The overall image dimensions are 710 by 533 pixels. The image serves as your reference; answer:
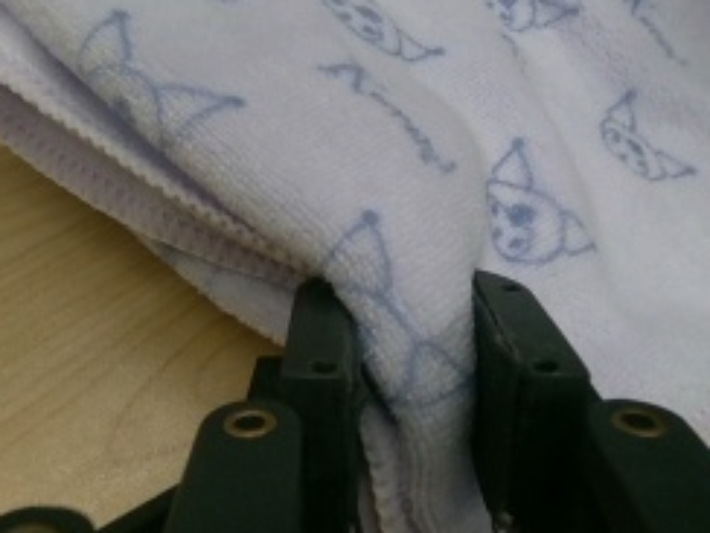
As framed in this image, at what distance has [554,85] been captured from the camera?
0.149m

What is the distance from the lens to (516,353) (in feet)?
0.254

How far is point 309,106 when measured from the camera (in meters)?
0.094

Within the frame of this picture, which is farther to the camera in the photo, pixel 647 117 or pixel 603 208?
pixel 647 117

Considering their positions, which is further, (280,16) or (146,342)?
(146,342)

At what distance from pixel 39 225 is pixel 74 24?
0.187ft

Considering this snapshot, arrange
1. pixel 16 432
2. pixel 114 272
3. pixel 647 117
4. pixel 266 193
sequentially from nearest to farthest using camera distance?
pixel 266 193
pixel 16 432
pixel 114 272
pixel 647 117

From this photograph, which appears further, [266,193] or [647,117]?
[647,117]

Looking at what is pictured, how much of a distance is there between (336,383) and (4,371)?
0.249 feet

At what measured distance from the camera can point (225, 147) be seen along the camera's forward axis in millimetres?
85

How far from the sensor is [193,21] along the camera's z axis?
9.6cm

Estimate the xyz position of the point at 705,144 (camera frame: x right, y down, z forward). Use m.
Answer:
(0.087, -0.030, 0.159)

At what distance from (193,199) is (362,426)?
0.131 feet

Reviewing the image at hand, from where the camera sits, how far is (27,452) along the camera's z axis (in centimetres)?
10.9

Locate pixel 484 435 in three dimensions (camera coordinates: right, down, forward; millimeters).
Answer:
(18, 23, 86)

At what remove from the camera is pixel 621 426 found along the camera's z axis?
6.9cm

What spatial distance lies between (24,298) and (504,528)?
98mm

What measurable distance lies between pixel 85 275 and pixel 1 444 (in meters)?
0.036

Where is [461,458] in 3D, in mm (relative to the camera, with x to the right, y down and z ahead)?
(15, 27, 89)

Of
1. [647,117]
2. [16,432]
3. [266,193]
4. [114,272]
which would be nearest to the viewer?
[266,193]

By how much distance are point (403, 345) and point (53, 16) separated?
6.7 cm

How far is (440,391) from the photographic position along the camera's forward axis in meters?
0.087

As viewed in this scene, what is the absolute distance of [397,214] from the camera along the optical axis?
9.1cm
